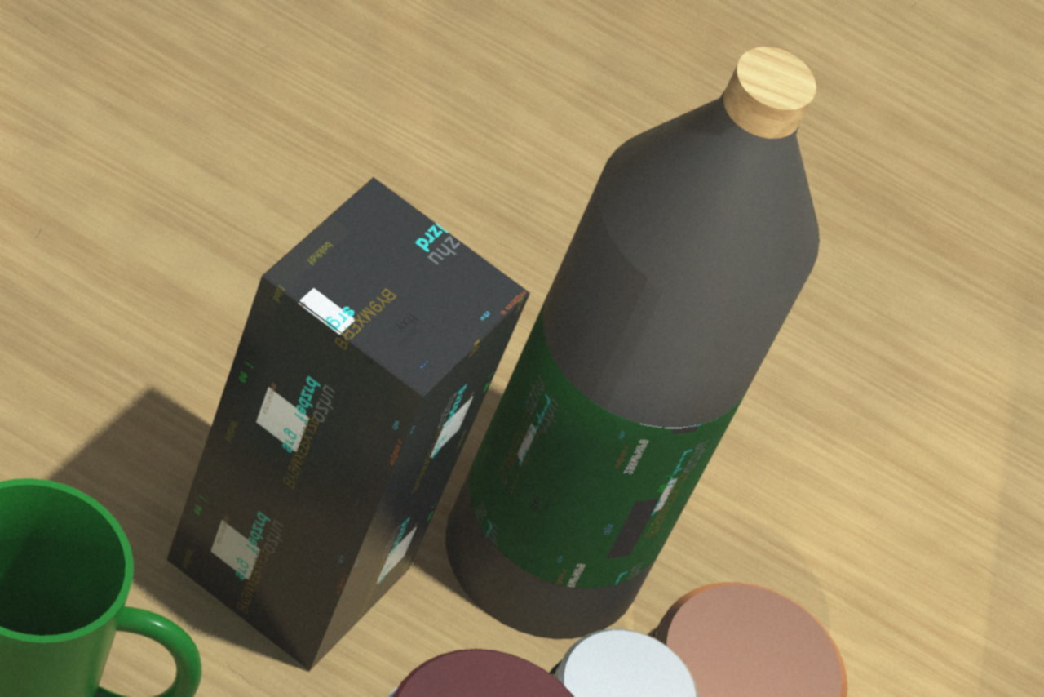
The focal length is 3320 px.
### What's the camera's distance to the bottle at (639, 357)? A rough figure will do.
~1.3m

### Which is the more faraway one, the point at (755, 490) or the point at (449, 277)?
The point at (755, 490)

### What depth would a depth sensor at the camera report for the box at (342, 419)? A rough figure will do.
~1.3m

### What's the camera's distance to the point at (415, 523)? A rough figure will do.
~1.4m

